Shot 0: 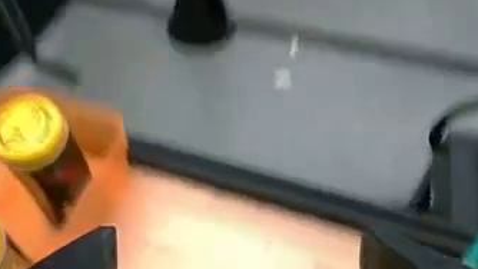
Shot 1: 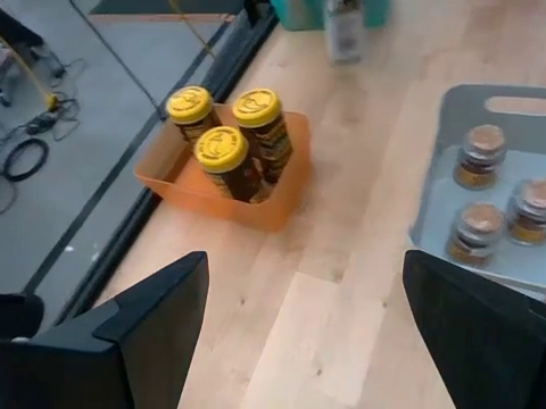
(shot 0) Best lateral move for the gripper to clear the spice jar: right.
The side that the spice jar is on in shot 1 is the right.
